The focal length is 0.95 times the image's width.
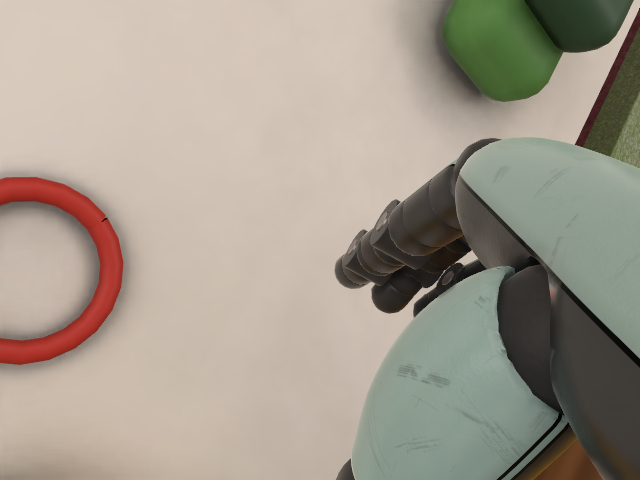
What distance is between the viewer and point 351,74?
15.83 inches

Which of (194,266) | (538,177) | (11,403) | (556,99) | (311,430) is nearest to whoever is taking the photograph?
(538,177)

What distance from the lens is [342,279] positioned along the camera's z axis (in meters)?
0.215

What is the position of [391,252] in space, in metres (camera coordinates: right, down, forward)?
(0.021, 0.004, 0.179)

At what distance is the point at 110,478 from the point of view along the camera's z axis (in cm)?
33.1

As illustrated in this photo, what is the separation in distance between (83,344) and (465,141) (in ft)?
1.005

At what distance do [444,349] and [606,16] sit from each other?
379mm

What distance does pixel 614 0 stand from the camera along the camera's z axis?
1.281 feet

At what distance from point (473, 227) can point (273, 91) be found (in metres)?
0.277

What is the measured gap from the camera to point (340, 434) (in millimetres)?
416

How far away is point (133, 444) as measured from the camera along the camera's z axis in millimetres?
336

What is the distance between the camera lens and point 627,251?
0.074 metres

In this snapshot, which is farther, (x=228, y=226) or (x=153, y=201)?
(x=228, y=226)

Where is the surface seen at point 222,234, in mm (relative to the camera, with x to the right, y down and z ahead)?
(-57, -3, 358)

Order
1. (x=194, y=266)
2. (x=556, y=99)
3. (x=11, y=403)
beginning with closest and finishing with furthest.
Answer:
(x=11, y=403), (x=194, y=266), (x=556, y=99)

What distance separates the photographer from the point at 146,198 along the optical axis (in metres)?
0.332

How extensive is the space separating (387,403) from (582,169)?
0.049m

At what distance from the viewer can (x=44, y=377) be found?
30.9cm

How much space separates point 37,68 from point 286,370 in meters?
0.224

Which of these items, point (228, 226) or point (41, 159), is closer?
point (41, 159)

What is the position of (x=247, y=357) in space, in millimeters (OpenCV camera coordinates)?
(-44, 72, 372)

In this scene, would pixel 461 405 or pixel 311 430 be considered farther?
pixel 311 430

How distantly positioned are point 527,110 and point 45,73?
36.9 cm
